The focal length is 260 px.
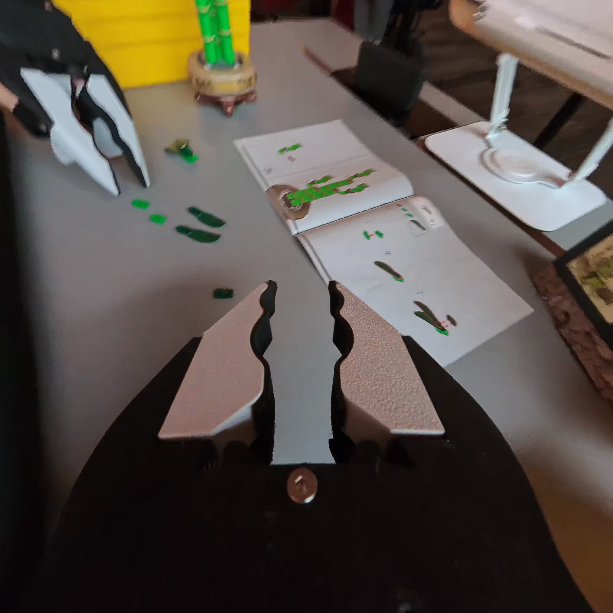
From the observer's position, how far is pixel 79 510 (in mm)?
50

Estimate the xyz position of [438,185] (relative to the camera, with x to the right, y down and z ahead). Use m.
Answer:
(0.180, -0.166, 0.352)

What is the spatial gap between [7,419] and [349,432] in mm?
224

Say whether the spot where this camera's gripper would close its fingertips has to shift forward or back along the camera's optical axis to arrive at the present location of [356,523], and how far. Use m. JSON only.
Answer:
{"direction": "back", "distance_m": 0.108}

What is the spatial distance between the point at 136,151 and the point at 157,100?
204 mm

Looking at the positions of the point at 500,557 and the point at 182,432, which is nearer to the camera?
the point at 500,557

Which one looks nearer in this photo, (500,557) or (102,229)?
(500,557)

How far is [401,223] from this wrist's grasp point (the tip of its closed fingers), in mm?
202

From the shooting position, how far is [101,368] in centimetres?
20.3

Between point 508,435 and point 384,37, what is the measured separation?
10.753ft

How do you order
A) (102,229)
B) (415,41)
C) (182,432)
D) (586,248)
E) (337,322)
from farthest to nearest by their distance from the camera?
(415,41)
(102,229)
(586,248)
(337,322)
(182,432)

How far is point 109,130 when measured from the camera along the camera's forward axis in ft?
0.916

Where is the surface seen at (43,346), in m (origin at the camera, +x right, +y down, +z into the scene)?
(-0.212, 0.033, 0.208)

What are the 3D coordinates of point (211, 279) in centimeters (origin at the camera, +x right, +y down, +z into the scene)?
(-9.3, -2.6, 25.2)

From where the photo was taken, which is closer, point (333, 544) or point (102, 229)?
point (333, 544)

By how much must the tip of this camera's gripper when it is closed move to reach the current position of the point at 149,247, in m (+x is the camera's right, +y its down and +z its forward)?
(-0.160, -0.047, 0.111)

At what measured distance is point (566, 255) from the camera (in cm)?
24.8

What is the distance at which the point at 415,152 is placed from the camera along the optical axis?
38.8 cm

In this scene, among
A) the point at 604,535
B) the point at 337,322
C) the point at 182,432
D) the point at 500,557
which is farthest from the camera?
the point at 604,535

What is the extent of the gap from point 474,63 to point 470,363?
3.713 metres

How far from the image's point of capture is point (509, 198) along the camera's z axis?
0.343 m

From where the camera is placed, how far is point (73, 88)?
260 millimetres

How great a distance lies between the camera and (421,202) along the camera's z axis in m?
0.315

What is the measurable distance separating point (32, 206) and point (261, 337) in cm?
35.3

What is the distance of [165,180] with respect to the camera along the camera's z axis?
1.038ft

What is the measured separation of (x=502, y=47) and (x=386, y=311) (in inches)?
12.40

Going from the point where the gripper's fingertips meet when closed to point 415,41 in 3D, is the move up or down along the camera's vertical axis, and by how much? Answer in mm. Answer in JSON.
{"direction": "up", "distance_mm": 1883}
